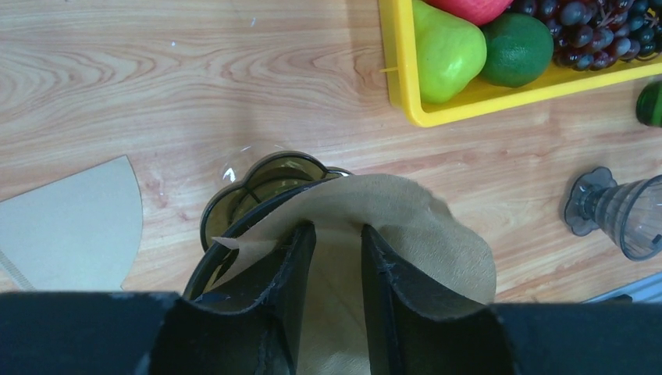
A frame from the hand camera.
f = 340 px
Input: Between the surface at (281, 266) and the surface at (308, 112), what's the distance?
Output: ~23.0cm
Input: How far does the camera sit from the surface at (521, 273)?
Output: ~45.6cm
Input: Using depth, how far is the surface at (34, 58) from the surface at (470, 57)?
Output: ~31.8cm
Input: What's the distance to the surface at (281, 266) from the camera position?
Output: ~9.5cm
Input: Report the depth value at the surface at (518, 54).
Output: ~29.0cm
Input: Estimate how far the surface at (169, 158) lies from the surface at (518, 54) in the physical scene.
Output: ~31.0cm
